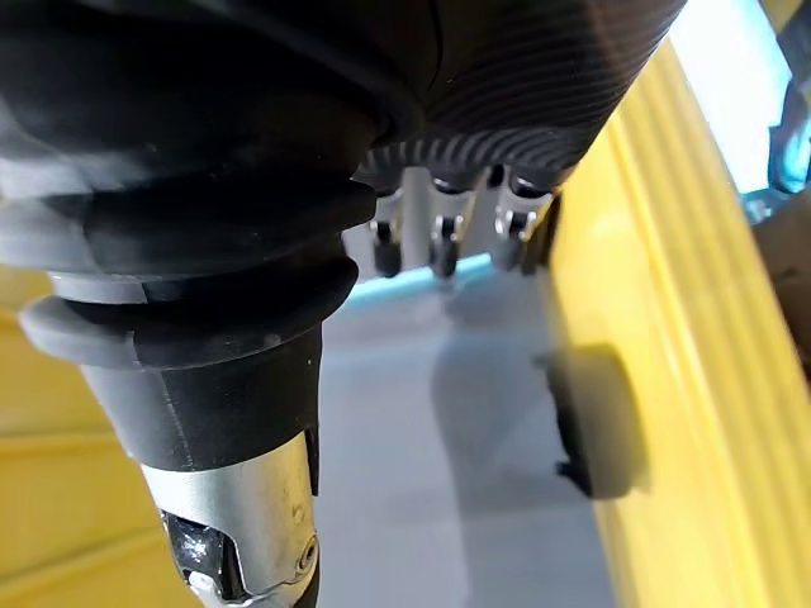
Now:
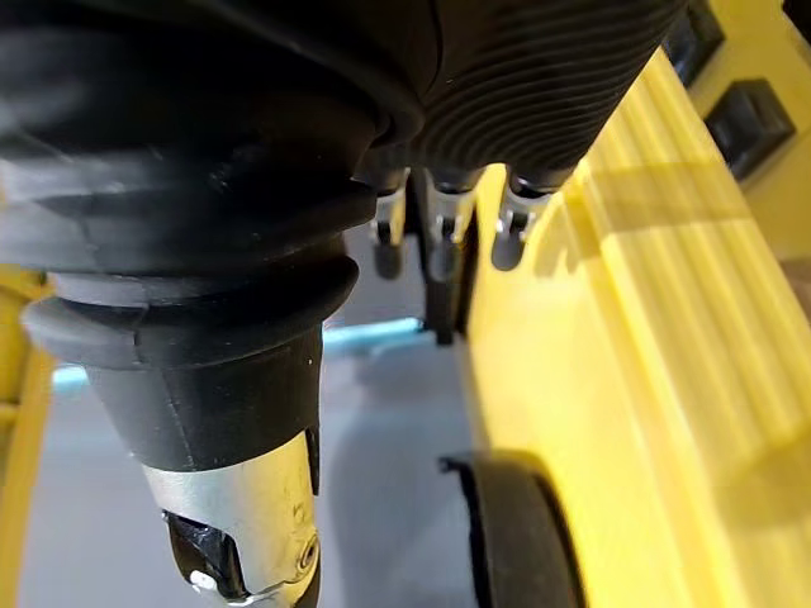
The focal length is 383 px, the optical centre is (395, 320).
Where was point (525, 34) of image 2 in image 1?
on the gripper
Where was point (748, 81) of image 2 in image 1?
out of view
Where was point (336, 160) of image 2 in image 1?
on the gripper
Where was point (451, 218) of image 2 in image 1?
on the gripper
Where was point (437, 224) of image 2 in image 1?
on the gripper
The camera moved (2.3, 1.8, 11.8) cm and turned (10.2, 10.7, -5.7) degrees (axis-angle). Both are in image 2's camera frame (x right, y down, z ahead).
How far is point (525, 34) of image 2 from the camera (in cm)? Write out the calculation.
Same point in image 1: it moves with the camera, so can't triangulate
Depth ≈ 6.3 cm
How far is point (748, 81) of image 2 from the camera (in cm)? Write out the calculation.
Same point in image 1: out of view, so can't triangulate
Depth ≈ 48.1 cm
